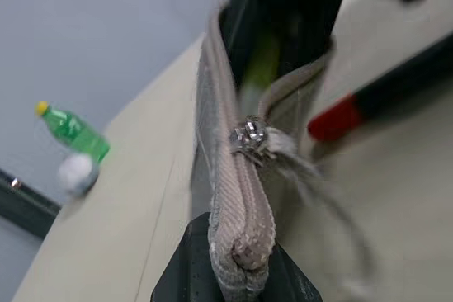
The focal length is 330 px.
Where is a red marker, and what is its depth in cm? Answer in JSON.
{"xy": [435, 62], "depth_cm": 17.1}
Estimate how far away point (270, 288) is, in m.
0.065
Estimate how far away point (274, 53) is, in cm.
12.3
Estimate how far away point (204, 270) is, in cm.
6.8
